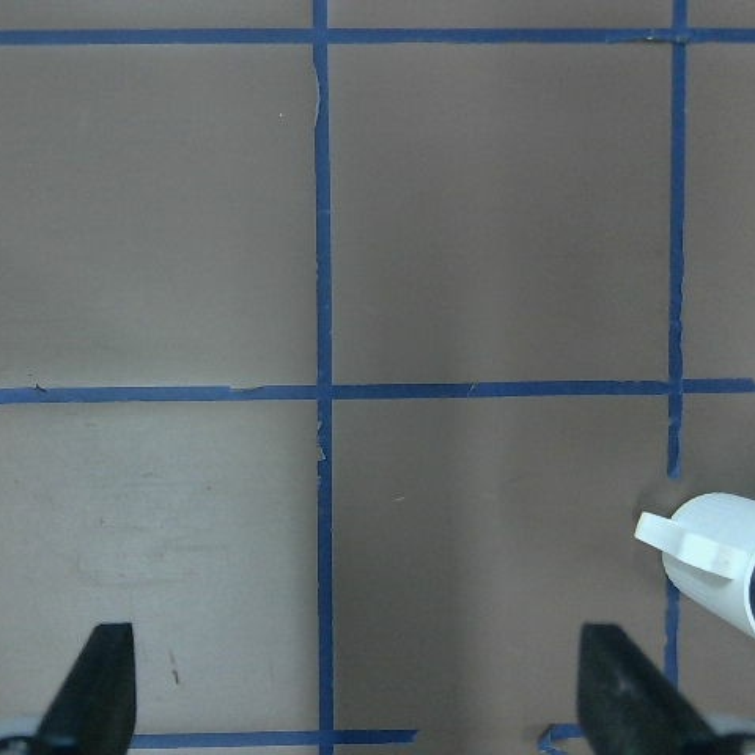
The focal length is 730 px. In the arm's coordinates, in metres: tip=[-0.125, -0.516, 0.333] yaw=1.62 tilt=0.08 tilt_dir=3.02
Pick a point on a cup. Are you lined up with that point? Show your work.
Cup: pixel (725, 546)
Where the gripper would land: (307, 452)
Offset right in the picture ≈ 0.236 m
Offset up in the picture ≈ -0.046 m
Picture right, in the arm's axes = (cos(yaw), sin(yaw)) = (cos(1.62), sin(1.62)) = (-0.049, 0.999)
Picture up, in the arm's axes = (-sin(yaw), cos(yaw)) = (-0.999, -0.049)
Move = offset right · picture right + offset up · picture up = 0.236 · (-0.049, 0.999) + (-0.046) · (-0.999, -0.049) = (0.034, 0.238) m
New position = tip + move = (-0.125, -0.516) + (0.034, 0.238) = (-0.091, -0.278) m
Length of the move = √(0.034² + 0.238²) = 0.240 m
Lined up (within 0.02 m)? 0.240 ≥ 0.02, so no
